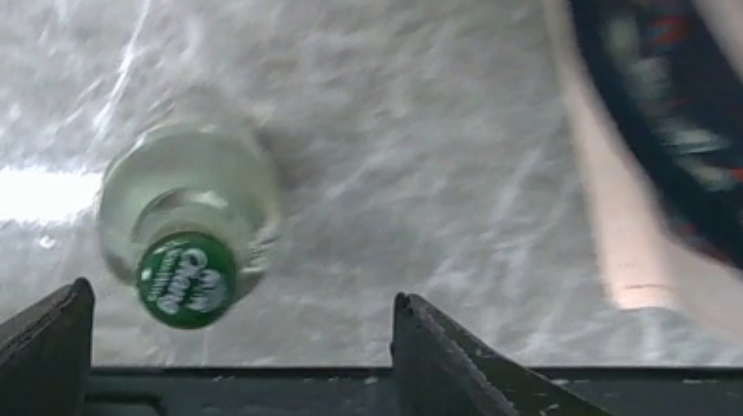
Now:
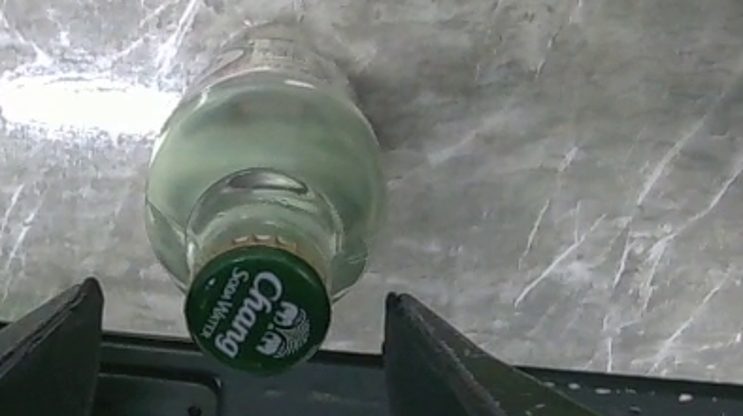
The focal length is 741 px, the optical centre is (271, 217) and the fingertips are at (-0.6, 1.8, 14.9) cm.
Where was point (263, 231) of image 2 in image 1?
[189, 224]
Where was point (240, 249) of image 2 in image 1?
[172, 235]
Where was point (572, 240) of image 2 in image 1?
[448, 254]
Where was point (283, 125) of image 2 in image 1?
[201, 156]
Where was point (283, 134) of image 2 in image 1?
[202, 163]
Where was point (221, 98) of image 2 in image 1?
[152, 141]
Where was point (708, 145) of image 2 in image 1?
[544, 169]
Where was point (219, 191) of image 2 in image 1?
[155, 206]
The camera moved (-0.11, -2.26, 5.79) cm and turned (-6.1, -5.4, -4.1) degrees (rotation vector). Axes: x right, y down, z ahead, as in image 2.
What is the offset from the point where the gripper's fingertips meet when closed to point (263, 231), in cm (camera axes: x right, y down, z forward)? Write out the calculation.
Same point in image 1: (189, 224)
Lens distortion: small
Without the rotation = (189, 224) rotated by (6.1, 5.4, 4.1) degrees = (261, 142)
Shift in y = 142 - 231 = -89 px
Pixels from centre = 142 - 217 = -75 px
Depth = (focal length * move down - pixels from centre * move ahead) / shift = (741 * (-2.26) - (-75) * 5.79) / (-89) = (-1674.66 - (-434.25)) / (-89) = -1240.41 / (-89) = 13.9 cm
Right of the camera = (x - centre x) * depth / focal length = (263 - 271) * 13.9 / 741 = -0.2 cm
Down from the camera = (y - centre y) * depth / focal length = (231 - 217) * 13.9 / 741 = 0.3 cm
Offset = (right, down, depth) - fingertips = (-0.2, 0.3, 13.9) - (-0.6, 1.8, 14.9) = (0.4, -1.5, -1.0) cm
Between the fingers? maybe
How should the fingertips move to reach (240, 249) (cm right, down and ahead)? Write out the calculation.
Same point in image 1: (172, 235)
Lens distortion: small
Without the rotation = (172, 235) rotated by (6.1, 5.4, 4.1) degrees = (244, 152)
Shift in y = 152 - 249 = -97 px
Pixels from centre = 152 - 217 = -65 px
Depth = (focal length * move down - pixels from centre * move ahead) / shift = (741 * (-2.26) - (-65) * 5.79) / (-97) = (-1674.66 - (-376.35)) / (-97) = -1298.31 / (-97) = 13.4 cm
Right of the camera = (x - centre x) * depth / focal length = (240 - 271) * 13.4 / 741 = -0.6 cm
Down from the camera = (y - centre y) * depth / focal length = (249 - 217) * 13.4 / 741 = 0.6 cm
Offset = (right, down, depth) - fingertips = (-0.6, 0.6, 13.4) - (-0.6, 1.8, 14.9) = (0.0, -1.2, -1.5) cm
Between the fingers? no
